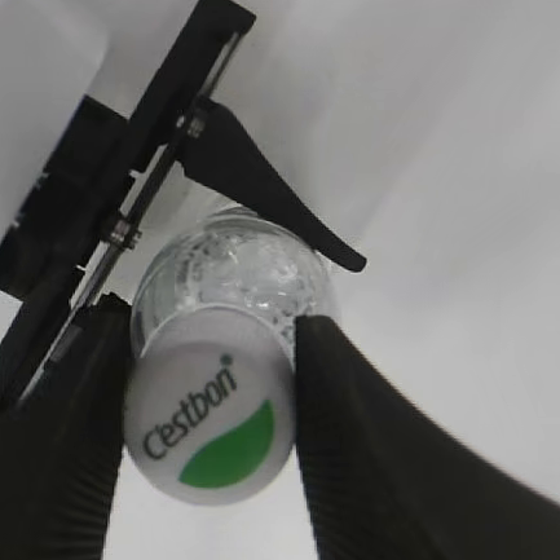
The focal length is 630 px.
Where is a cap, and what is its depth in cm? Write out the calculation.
Position in the image: (208, 409)
Opposite edges: (209, 307), (209, 503)
Size in the image = 503 − 307 = 196 px
Physical size ≈ 3.1 cm
Depth = focal length × physical size ÷ size in the image = 630 × 3.1 ÷ 196 = 10.0 cm
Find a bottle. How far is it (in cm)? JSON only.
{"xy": [192, 367], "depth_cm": 9.6}
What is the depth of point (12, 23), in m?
0.104
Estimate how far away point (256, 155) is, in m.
0.180
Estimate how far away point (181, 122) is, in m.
0.180
